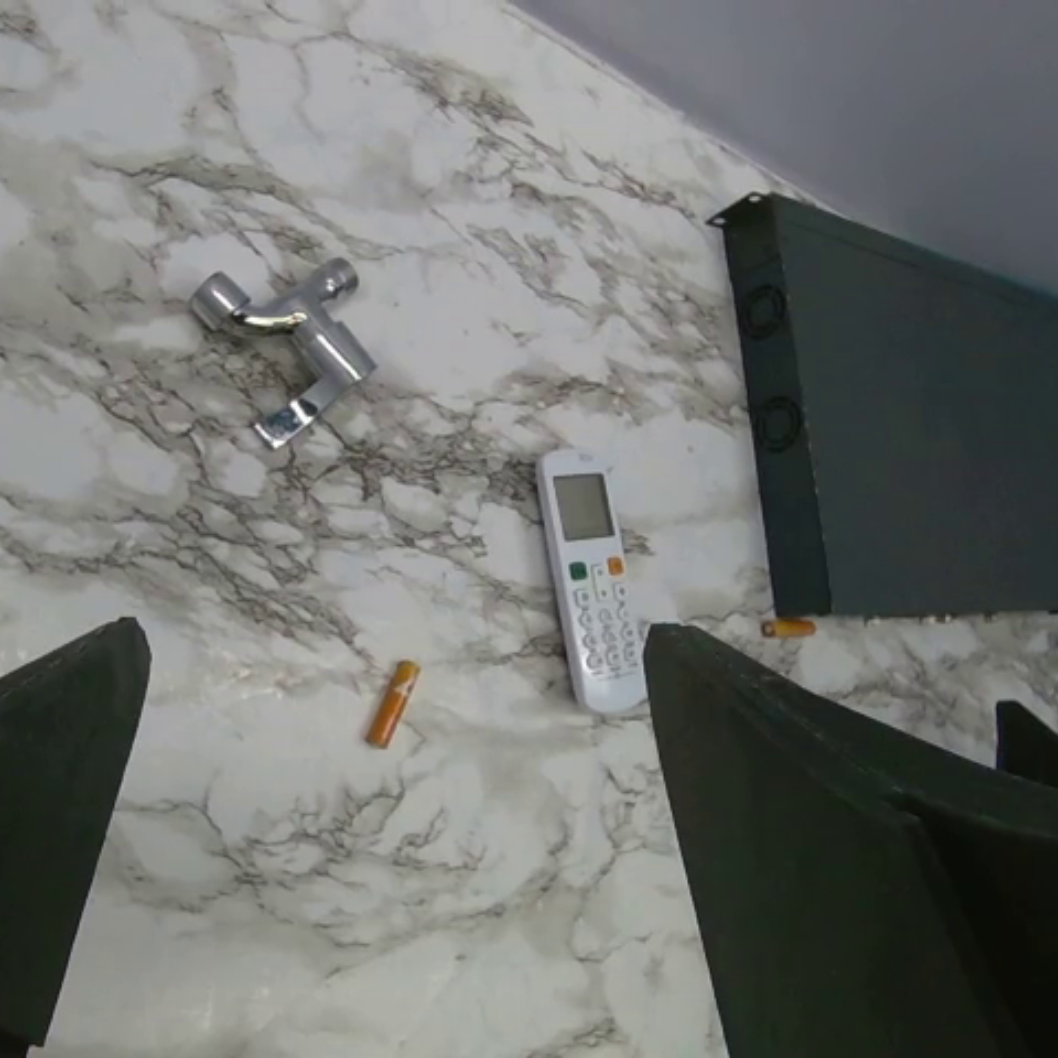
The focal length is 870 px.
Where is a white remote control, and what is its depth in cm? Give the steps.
Location: (580, 527)
Edge pixels: (567, 451), (616, 713)
Apparent size = sqrt((616 - 567)**2 + (713 - 451)**2) = 267 px
Physical size ~ 14.5 cm
Distance from the camera = focal length * physical size / apparent size = 870 * 14.5 / 267 = 47.2 cm
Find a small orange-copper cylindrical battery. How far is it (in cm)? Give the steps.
Location: (400, 688)
Edge pixels: (375, 746), (412, 661)
Apparent size = sqrt((412 - 375)**2 + (746 - 661)**2) = 93 px
Physical size ~ 4.4 cm
Distance from the camera = focal length * physical size / apparent size = 870 * 4.4 / 93 = 41.2 cm
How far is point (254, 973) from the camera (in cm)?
36.2
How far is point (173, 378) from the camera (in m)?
0.39
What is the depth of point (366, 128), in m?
0.47
